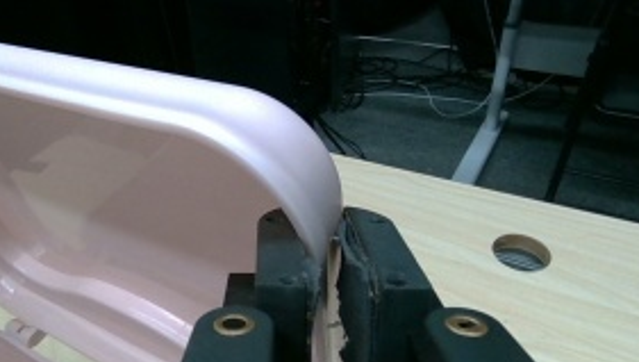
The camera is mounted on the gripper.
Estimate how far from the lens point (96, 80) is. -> approx. 10.1 cm
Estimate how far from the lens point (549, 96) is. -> approx. 193.5 cm
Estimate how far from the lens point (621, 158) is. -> approx. 164.8 cm
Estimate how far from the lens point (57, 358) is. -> approx. 36.9 cm
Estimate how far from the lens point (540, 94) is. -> approx. 192.6 cm
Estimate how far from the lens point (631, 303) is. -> approx. 41.0 cm
